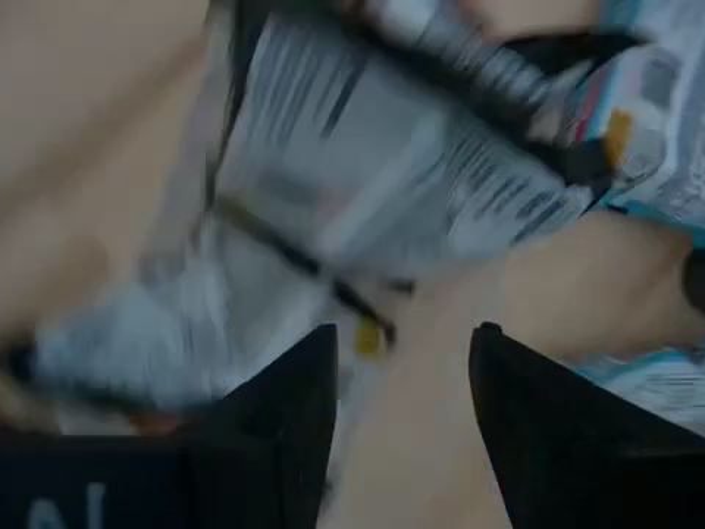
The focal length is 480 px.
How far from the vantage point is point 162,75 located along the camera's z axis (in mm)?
221

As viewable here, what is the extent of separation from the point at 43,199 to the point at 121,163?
3.6 cm

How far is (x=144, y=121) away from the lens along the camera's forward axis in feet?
0.722

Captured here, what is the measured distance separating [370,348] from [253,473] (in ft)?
0.672

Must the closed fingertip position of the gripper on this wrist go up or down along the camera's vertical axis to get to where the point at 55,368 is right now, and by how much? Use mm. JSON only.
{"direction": "down", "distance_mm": 27}

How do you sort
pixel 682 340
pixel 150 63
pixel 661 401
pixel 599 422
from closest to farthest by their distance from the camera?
pixel 599 422 → pixel 150 63 → pixel 661 401 → pixel 682 340

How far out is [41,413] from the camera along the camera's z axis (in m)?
0.219

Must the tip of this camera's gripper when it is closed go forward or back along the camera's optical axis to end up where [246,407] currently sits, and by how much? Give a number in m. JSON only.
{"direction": "back", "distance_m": 0.042}

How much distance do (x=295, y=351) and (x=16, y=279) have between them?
0.186 meters

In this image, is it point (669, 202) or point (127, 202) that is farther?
point (669, 202)

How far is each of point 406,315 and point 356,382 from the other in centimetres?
4.4

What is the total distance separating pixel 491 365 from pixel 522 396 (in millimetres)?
12

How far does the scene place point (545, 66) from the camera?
0.255 metres

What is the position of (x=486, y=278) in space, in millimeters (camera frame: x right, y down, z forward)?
(75, 8, 263)

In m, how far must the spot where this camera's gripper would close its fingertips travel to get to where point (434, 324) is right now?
0.153

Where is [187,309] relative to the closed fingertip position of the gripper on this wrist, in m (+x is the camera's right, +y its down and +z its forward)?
(-0.093, 0.001, 0.121)

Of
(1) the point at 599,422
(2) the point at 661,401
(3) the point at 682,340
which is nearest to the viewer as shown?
(1) the point at 599,422

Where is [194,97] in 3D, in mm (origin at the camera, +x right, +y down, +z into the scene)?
(-73, -78, 224)

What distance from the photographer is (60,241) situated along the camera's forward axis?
216 millimetres

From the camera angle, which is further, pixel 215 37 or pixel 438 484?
pixel 438 484

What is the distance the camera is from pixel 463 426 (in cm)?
26.6

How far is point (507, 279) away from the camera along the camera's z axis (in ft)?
0.873

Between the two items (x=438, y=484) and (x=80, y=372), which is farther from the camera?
(x=438, y=484)

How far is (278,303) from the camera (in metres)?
0.239

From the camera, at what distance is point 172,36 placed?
0.220 meters

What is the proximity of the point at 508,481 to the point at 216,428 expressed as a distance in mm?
53

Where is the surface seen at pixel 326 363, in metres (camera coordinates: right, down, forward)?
(-0.005, 0.018, 0.087)
